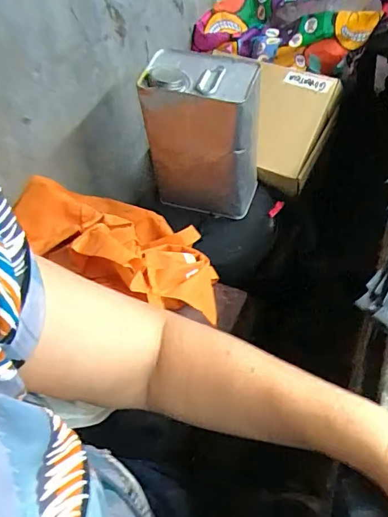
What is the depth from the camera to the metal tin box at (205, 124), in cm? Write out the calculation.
Edges: (198, 52), (198, 211)
True size parallel to the image plane: about 25.0 cm
Size in pixels = 211 - 52 = 159 px
Focal length: about 440 px
Depth = focal length * true size / size in pixels = 440 * 25.0 / 159 = 69.2 cm
